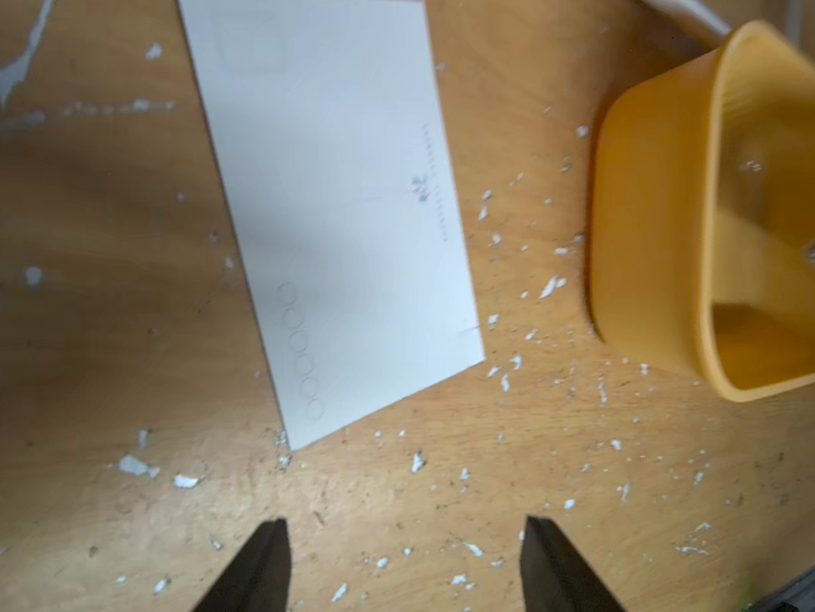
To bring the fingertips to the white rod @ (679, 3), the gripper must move 15 centimetres to the right, 11 centimetres up and 22 centimetres forward.
